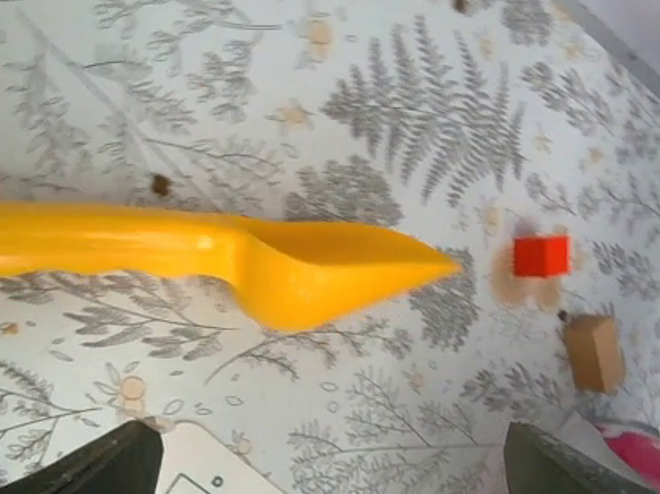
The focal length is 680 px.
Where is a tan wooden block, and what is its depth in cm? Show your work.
Pixel: (591, 351)
Edge pixels: (587, 315), (601, 391)
Size in pixels = √((601 - 587)² + (391 - 315)²) = 77 px
True size ≈ 5.5 cm
Distance = focal length × true size / size in pixels = 680 × 5.5 / 77 = 48.6 cm
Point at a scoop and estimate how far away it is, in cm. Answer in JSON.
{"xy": [172, 248], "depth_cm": 26.2}
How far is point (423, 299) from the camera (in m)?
0.394
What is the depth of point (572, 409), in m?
0.496
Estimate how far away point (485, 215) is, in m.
0.419
